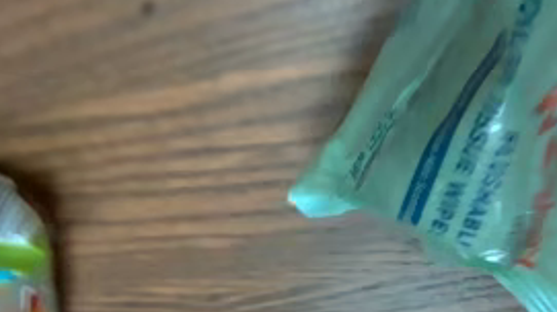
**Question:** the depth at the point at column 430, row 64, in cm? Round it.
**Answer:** It's 14 cm away.

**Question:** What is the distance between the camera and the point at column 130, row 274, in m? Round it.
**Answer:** Maybe 0.23 m.

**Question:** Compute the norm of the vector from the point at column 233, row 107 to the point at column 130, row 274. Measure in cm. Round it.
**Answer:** About 8 cm apart.

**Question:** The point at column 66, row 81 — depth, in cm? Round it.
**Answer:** Around 21 cm.

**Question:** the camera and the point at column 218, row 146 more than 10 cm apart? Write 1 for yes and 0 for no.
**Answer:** 1

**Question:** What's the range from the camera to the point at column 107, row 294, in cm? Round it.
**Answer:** Looks like 24 cm.

